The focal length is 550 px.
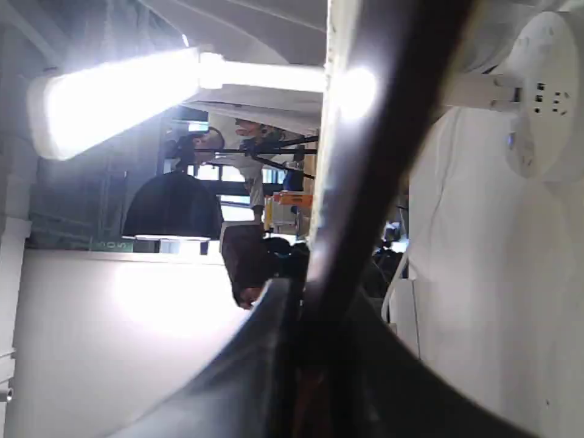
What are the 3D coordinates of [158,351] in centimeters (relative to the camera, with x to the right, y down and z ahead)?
(-100.6, 99.6, 432.0)

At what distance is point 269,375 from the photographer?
0.257ft

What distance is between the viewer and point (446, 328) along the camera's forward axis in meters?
0.78

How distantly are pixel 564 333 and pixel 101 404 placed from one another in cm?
424.3

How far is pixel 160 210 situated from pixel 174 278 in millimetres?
756

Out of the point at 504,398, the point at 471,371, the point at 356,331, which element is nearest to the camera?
the point at 356,331

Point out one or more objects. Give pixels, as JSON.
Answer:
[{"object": "dark rib", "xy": [381, 152]}]

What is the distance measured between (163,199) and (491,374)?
359.6cm

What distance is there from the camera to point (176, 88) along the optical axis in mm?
413

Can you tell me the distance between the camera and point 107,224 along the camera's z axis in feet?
18.10

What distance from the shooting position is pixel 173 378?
4.25 m

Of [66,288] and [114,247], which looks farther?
[114,247]

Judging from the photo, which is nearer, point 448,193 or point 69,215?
point 448,193

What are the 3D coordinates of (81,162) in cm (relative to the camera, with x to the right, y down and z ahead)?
(-199.0, -54.4, 534.4)

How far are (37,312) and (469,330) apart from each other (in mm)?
4354

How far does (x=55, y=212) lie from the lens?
16.230 ft

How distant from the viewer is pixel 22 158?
4.28 m

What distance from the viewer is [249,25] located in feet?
5.28
